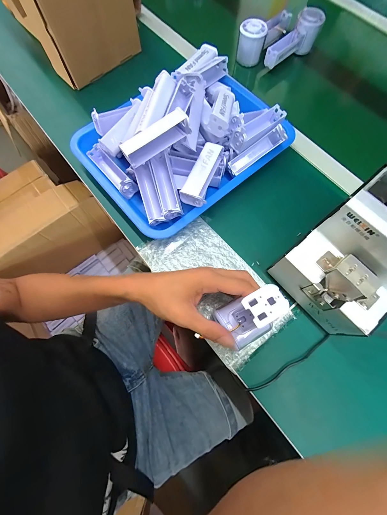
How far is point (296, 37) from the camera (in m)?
0.46
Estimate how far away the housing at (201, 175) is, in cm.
34.4
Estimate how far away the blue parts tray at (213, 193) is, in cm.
36.5
